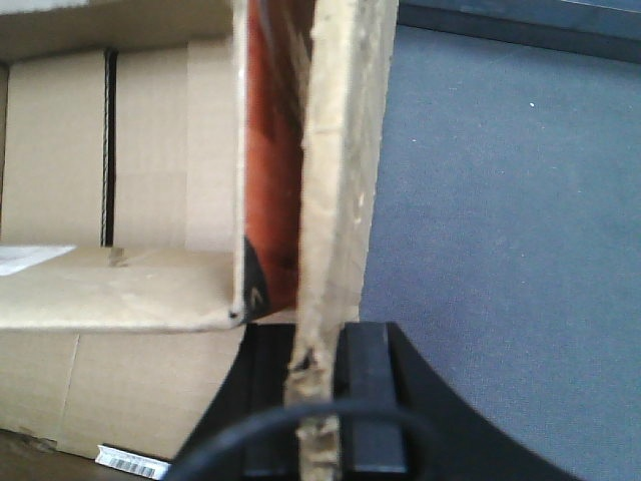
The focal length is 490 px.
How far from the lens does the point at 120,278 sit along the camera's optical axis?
0.548 feet

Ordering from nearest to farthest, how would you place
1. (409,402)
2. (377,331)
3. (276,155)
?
(409,402) → (377,331) → (276,155)

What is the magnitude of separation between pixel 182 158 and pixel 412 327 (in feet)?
1.07

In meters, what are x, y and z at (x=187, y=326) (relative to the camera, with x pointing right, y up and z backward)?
(-0.031, -0.024, -0.117)

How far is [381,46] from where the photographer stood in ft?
0.49

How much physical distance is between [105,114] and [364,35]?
0.812 ft

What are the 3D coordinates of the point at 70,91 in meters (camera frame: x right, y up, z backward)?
(-0.155, 0.083, -0.312)

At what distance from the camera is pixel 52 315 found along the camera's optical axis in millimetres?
129

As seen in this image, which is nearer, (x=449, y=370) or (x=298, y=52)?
(x=298, y=52)

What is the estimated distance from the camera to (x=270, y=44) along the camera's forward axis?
0.395 ft

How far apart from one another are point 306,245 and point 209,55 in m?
0.24

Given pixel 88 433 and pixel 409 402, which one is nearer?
pixel 409 402

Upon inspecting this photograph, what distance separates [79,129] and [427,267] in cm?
37.5

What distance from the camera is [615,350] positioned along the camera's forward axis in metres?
0.51

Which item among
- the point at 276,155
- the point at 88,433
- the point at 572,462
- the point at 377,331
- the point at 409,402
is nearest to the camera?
the point at 409,402

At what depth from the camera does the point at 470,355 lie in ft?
1.77

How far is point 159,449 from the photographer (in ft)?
0.95

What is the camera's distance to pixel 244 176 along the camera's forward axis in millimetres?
103

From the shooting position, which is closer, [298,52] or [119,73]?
[298,52]

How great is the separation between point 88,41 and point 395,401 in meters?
0.30

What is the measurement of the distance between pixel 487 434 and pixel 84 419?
29.8 cm

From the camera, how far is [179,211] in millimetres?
293

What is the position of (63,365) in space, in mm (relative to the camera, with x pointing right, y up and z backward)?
(-159, -88, -311)
